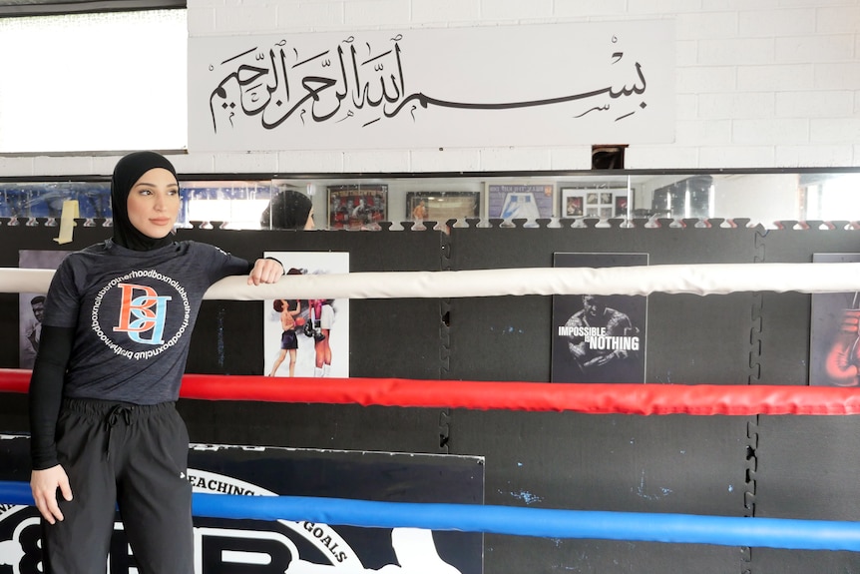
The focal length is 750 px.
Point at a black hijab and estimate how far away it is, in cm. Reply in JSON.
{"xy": [121, 200], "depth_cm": 189.2}
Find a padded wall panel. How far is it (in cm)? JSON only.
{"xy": [669, 317], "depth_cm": 245.4}
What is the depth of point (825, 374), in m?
2.39
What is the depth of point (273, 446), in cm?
257.8
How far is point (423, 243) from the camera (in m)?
2.54
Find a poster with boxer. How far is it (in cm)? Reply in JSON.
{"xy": [599, 327], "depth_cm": 247.6}
